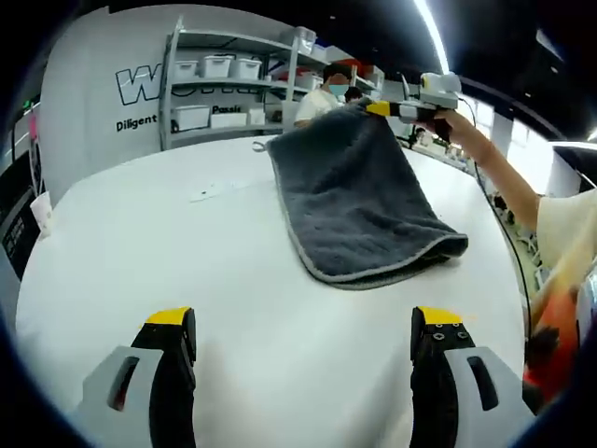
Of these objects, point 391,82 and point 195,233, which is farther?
point 391,82

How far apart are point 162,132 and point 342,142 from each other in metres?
2.310

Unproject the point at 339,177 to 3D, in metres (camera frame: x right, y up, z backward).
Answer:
(0.061, 0.077, -0.318)

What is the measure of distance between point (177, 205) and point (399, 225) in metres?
0.351

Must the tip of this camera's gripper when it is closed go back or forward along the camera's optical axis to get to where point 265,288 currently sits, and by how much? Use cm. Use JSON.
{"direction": "forward", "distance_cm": 5.4}

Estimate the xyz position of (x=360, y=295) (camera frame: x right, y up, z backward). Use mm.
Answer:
(58, -71, -183)

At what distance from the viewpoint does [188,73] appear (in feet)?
4.204

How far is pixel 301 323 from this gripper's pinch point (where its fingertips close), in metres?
0.042

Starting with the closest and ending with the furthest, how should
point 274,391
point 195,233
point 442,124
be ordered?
point 274,391
point 195,233
point 442,124

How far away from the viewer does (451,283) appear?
199 mm

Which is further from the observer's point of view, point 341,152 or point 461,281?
point 341,152

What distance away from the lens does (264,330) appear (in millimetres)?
141

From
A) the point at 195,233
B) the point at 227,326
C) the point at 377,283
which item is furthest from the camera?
the point at 195,233

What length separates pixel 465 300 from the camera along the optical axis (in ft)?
0.568

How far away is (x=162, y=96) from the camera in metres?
1.456

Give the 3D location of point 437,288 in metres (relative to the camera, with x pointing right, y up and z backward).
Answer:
(0.164, -0.079, -0.191)

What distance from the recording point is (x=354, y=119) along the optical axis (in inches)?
12.51

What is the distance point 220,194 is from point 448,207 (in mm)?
555

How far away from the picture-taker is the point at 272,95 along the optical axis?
2520 millimetres

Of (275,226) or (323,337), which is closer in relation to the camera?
(323,337)

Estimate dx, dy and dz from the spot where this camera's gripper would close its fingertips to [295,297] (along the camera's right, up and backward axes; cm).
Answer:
(-0.4, -1.7, -5.0)

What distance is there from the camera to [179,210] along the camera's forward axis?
277 millimetres

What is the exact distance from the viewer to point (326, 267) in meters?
0.198

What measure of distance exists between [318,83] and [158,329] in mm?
3123

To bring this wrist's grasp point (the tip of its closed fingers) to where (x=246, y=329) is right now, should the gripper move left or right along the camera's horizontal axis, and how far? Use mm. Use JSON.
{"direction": "left", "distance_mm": 42}

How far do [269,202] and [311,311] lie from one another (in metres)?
0.211

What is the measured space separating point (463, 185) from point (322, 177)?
0.943m
